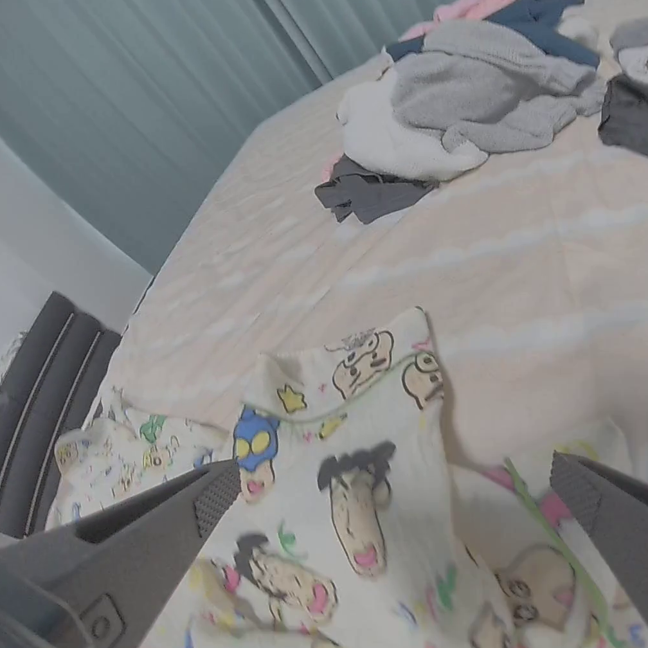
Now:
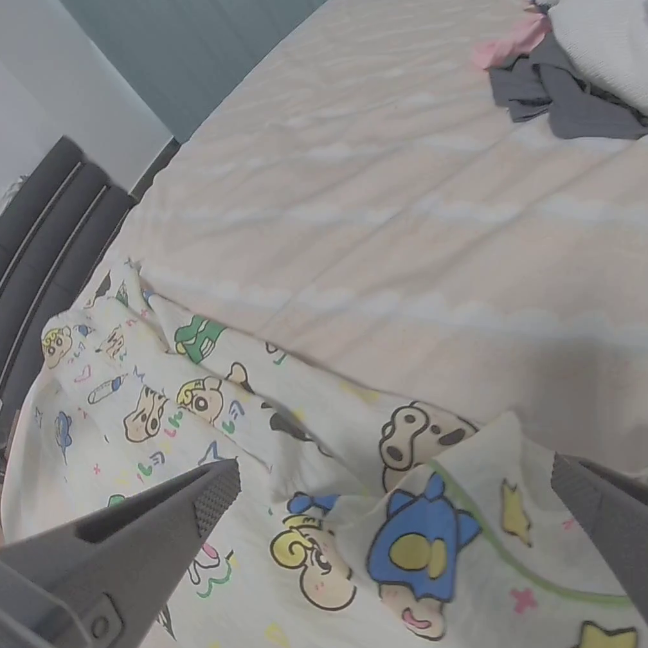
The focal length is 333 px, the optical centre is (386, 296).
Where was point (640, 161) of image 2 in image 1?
[412, 221]
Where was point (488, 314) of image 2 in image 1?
[301, 369]
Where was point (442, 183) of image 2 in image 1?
[288, 287]
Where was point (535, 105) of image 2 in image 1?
[347, 206]
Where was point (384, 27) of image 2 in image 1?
[278, 159]
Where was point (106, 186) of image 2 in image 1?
[100, 331]
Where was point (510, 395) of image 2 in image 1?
[309, 417]
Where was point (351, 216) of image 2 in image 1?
[238, 325]
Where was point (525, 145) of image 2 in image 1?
[339, 240]
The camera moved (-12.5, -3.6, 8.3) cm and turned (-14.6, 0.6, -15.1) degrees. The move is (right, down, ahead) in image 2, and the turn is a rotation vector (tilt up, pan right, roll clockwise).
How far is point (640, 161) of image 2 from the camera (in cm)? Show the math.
In image 1: (412, 221)
Lens distortion: too large to triangulate
Depth ≈ 18.3 cm
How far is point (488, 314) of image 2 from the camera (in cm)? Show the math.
In image 1: (301, 369)
Lens distortion: small
Without the rotation = (301, 369) rotated by (14.6, -0.6, 15.1) degrees = (294, 259)
Disparity in x = 294 - 488 = -194 px
Pixels from centre = 294 - 386 = -92 px
Depth = (focal length * move right - pixels from centre * move ahead) / disparity = (333 * (-12.5) - (-92) * 8.3) / (-194) = (-4162.5 - (-763.6)) / (-194) = -3398.9 / (-194) = 17.5 cm
